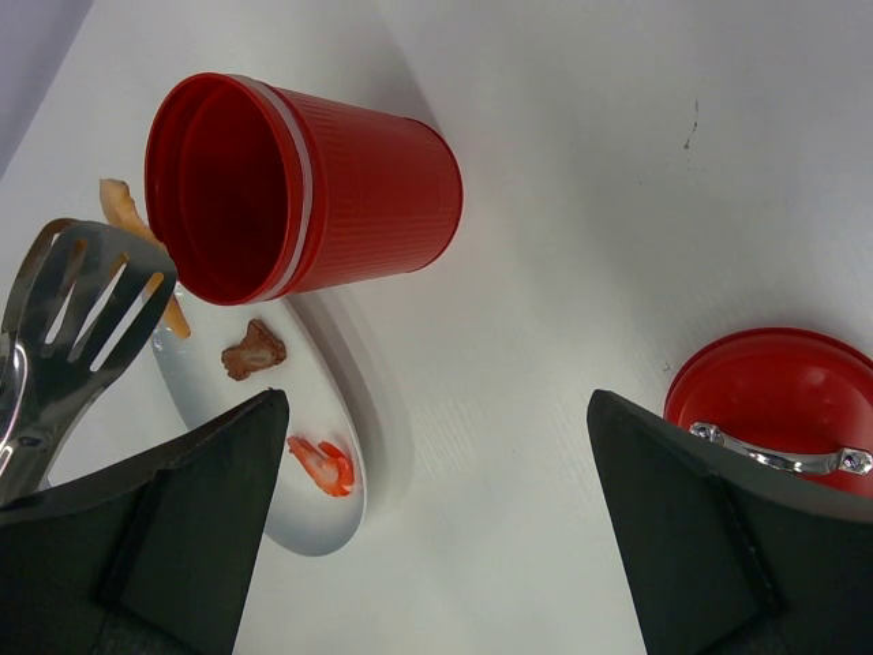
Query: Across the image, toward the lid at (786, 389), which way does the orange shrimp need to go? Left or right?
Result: right
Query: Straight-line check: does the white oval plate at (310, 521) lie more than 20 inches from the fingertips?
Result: no
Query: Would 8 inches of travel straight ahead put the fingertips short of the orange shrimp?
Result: no
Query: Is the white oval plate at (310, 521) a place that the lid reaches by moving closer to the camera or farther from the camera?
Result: farther
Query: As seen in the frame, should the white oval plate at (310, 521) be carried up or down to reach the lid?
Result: up
